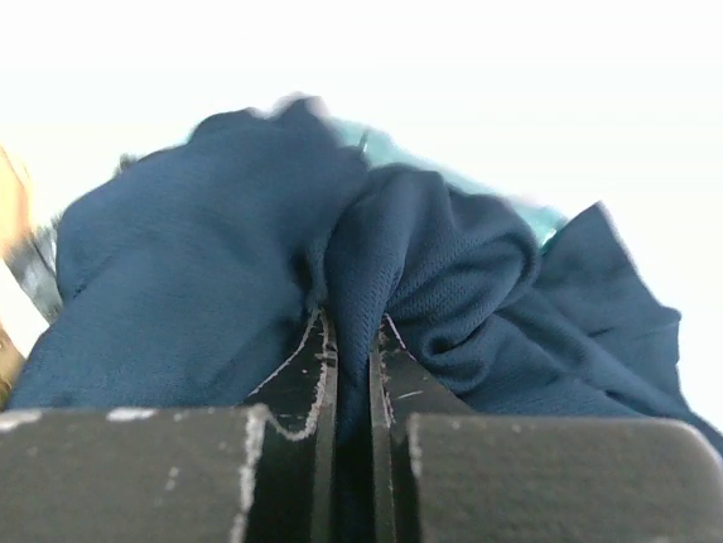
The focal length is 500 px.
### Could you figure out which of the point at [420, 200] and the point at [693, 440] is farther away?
The point at [420, 200].

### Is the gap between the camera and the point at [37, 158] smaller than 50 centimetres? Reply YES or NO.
YES.

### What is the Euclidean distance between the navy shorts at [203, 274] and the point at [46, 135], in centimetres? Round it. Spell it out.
Twenty-four centimetres.

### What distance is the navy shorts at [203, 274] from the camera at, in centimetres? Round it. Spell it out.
Twelve centimetres.

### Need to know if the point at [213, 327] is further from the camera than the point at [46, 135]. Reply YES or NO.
NO.

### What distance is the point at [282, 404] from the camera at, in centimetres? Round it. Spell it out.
Eight centimetres.

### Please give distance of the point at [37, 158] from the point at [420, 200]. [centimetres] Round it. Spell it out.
Twenty-six centimetres.

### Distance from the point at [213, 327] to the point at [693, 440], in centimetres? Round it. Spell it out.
Ten centimetres.

